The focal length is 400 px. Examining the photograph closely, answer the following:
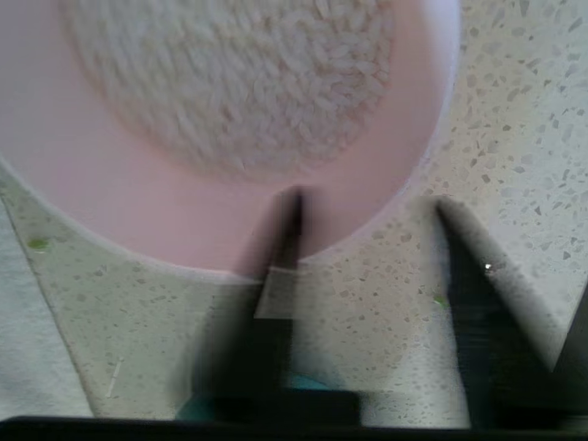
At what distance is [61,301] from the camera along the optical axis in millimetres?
203

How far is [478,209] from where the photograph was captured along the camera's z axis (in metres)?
0.162

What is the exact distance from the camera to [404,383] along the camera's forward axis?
21.7cm

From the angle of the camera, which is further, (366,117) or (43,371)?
(43,371)

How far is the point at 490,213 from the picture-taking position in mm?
162

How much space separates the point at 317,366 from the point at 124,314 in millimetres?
103

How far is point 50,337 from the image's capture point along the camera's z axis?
0.212 metres

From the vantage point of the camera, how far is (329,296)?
19.3 centimetres

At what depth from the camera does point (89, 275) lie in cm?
19.6

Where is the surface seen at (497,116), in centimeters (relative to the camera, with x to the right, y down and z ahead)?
(7.8, -4.1, 14.6)

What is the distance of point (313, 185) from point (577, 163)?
0.352ft

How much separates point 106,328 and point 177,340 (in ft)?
0.117

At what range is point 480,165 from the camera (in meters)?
0.155

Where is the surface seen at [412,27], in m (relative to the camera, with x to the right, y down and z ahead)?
(0.038, -0.063, 0.124)

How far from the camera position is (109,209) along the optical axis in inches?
5.81

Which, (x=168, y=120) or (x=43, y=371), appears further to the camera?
(x=43, y=371)

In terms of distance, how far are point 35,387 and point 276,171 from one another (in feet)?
0.605

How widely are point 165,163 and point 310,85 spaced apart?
0.205 ft

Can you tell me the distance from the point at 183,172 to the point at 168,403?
146mm

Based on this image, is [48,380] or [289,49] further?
[48,380]

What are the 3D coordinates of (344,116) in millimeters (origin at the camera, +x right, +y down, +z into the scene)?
(19, -39, 145)
